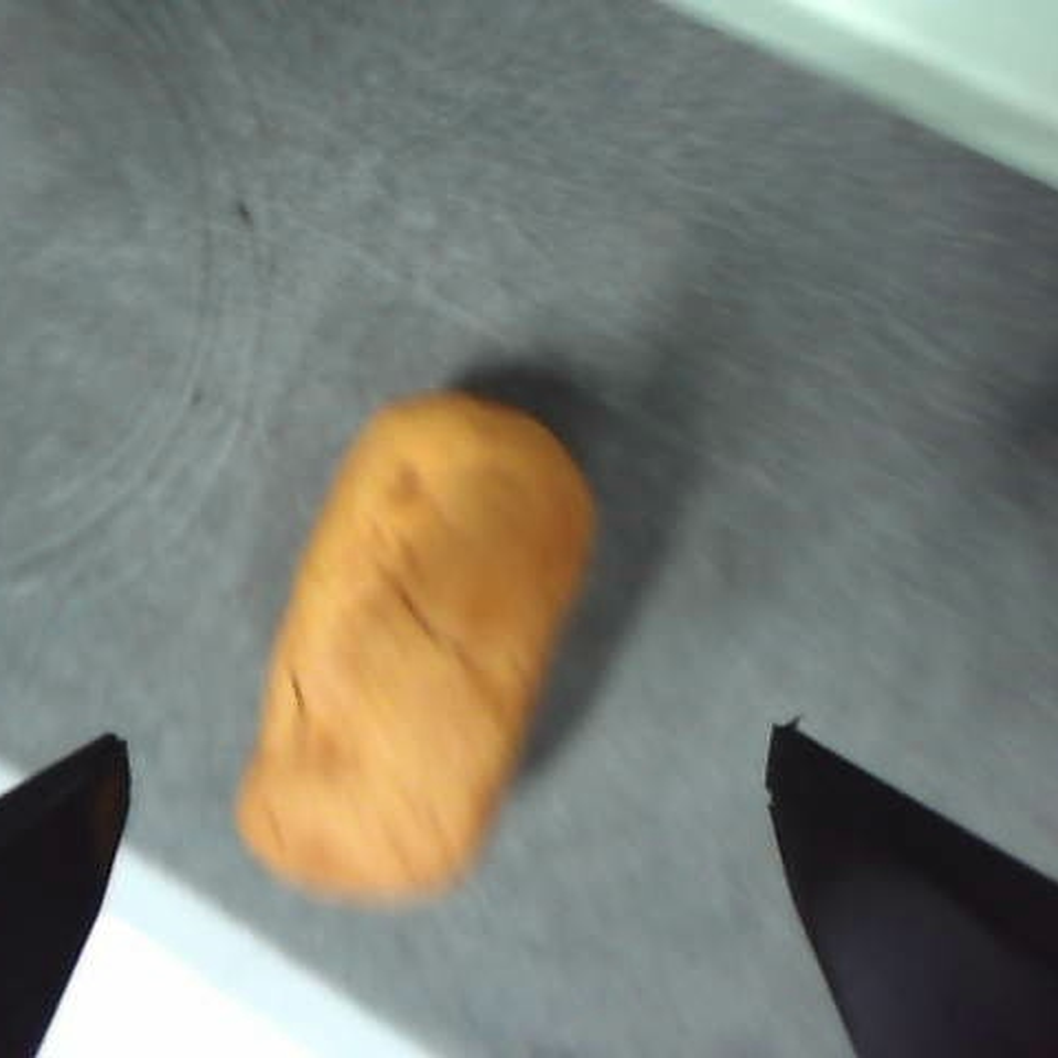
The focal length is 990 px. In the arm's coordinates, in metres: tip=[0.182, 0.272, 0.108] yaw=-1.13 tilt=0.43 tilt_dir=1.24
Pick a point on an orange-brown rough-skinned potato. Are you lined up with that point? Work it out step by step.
Orange-brown rough-skinned potato: at (452, 538)
Spot straight below the gripper: (529, 689)
Error right in the image: about -0.013 m
Error up in the image: about 0.025 m
Image right, in the arm's axes = (cos(yaw), sin(yaw)) = (cos(-1.13), sin(-1.13)) = (0.427, -0.904)
Image up, in the arm's axes = (-sin(yaw), cos(yaw)) = (0.904, 0.427)
Move = error right * image right + error up * image up = -0.013 * (0.427, -0.904) + 0.025 * (0.904, 0.427) = (0.017, 0.022) m
Goal = tip + move = (0.182, 0.272) + (0.017, 0.022) = (0.199, 0.294) m
Distance to move = sqrt(0.017^2 + 0.022^2) = 0.028 m
Lined up (within 0.02 m)? 0.028 >= 0.02, so no
